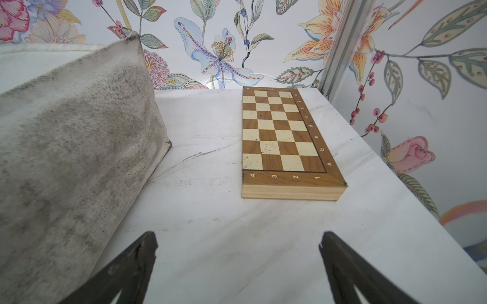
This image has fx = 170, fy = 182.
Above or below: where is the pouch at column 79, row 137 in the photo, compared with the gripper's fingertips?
Above.
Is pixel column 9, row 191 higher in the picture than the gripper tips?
Yes.
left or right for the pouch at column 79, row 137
Left.
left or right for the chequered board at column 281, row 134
Right.
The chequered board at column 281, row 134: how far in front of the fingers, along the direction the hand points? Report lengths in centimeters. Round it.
~17 centimeters.
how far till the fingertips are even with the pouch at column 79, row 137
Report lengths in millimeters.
~54 millimeters.
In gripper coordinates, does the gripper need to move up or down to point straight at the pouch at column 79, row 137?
Up.
